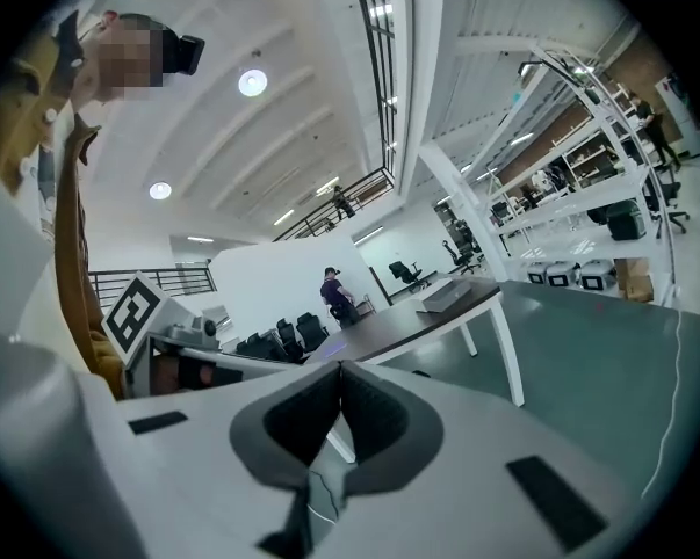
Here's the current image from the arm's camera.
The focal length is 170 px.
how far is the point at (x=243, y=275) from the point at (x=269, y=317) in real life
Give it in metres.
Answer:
1.35 m
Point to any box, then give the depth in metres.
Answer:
(x=453, y=295), 0.81 m
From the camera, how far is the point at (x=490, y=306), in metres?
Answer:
0.67 m
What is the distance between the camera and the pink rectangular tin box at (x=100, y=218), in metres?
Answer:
Not in this picture
